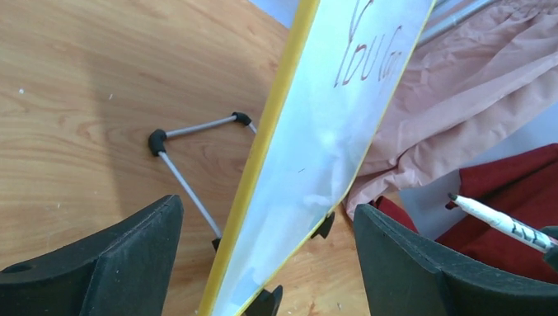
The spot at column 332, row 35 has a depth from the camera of 16cm.
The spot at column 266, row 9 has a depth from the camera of 70cm.
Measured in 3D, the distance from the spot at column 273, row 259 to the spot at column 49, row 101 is 18cm.
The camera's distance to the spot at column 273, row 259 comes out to 25cm.
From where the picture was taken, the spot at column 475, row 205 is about 21cm away.
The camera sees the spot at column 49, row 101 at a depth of 23cm.
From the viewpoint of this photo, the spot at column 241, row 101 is 43cm away.
